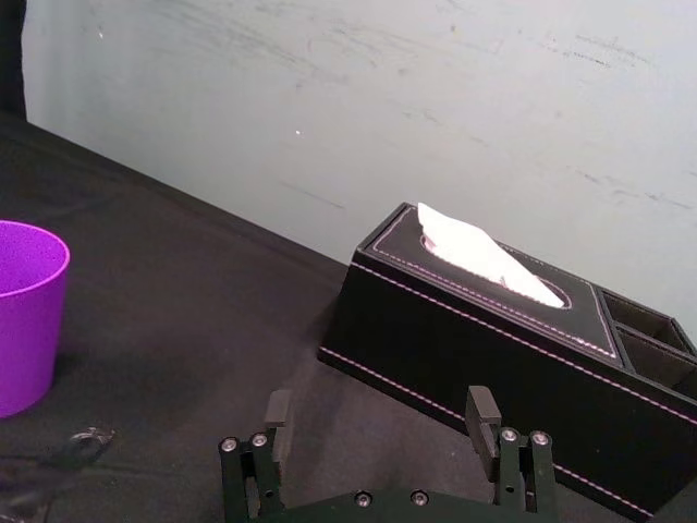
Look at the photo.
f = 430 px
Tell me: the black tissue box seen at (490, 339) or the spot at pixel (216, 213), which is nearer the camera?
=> the black tissue box seen at (490, 339)
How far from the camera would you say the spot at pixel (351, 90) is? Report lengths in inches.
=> 25.1in
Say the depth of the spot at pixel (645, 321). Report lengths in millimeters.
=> 353mm
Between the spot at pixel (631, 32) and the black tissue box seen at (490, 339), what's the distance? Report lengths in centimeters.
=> 47.2cm
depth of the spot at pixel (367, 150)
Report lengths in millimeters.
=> 662mm
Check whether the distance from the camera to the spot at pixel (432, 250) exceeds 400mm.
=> no
